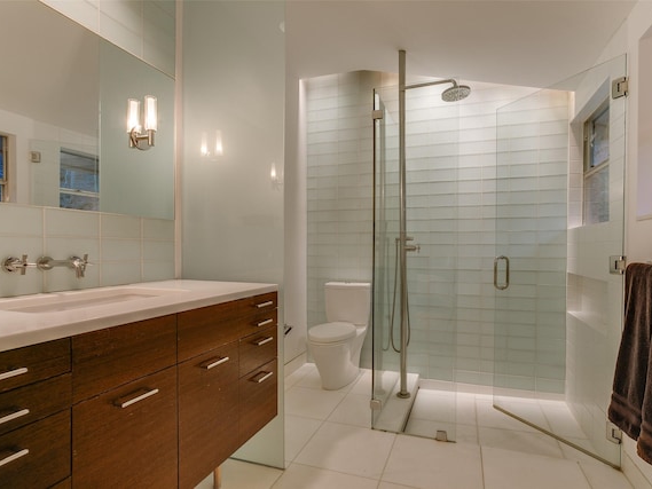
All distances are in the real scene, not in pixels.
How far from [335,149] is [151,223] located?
191cm

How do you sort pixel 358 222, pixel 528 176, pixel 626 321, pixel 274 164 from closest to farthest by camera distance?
pixel 626 321, pixel 274 164, pixel 528 176, pixel 358 222

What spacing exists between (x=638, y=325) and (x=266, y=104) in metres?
1.89

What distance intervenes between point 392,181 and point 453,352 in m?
1.31

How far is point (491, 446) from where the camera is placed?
6.49 feet

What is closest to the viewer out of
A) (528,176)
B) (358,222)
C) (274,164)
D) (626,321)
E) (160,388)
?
(160,388)

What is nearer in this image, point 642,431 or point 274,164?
point 642,431

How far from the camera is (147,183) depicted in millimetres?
1800

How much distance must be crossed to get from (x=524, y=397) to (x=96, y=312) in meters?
2.65

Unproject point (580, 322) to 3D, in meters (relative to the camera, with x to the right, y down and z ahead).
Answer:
(1.58, 0.48, 2.08)

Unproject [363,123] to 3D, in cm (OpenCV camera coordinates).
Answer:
(36, -112, 317)

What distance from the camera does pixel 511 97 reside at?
2.74 meters

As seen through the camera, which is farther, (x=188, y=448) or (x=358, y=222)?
(x=358, y=222)

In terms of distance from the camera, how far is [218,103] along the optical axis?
75.1 inches

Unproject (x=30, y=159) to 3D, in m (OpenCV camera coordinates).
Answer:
(-1.12, -0.32, 1.35)

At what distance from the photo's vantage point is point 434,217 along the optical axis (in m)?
2.46

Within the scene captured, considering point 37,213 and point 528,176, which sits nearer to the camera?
point 37,213

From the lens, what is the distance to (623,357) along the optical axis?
50.9 inches

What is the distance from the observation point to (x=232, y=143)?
6.18 feet

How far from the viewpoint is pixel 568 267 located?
2204 millimetres

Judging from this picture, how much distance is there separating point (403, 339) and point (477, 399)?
2.52 ft

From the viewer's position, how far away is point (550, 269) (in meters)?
2.30

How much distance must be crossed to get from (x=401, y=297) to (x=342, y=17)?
5.87 ft
